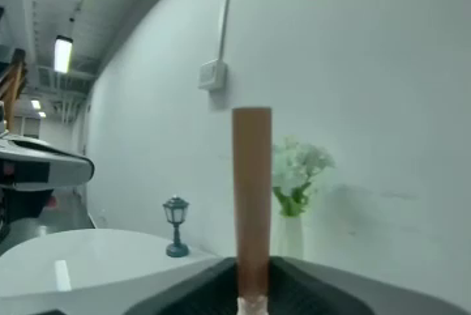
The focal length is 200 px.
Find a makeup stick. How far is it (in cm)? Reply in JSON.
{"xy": [251, 199], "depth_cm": 8.7}
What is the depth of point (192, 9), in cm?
78.1
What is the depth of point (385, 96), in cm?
32.5
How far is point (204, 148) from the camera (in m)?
0.64
